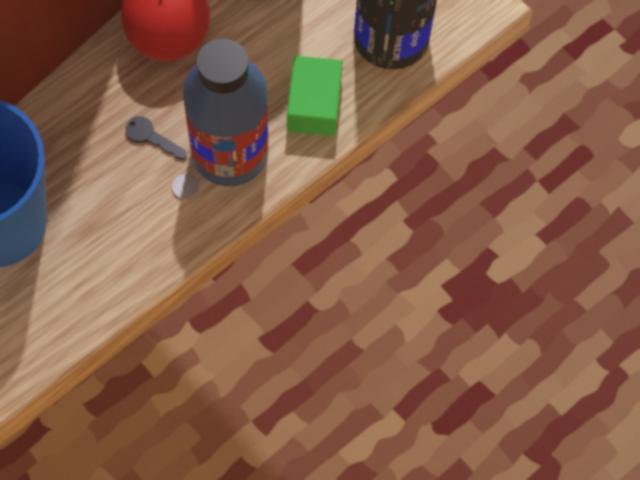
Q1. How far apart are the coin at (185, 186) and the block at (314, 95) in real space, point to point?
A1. Looks like 105 mm.

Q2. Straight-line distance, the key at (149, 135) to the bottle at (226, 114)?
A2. About 108 mm.

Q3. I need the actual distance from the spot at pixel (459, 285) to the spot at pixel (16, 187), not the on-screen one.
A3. The distance is about 982 mm.

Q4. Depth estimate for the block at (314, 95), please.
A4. The depth is 893 mm.

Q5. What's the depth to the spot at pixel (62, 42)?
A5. About 908 mm.

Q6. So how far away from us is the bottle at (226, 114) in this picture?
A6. Its depth is about 810 mm.

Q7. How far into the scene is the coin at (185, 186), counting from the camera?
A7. The coin at (185, 186) sits about 889 mm away.

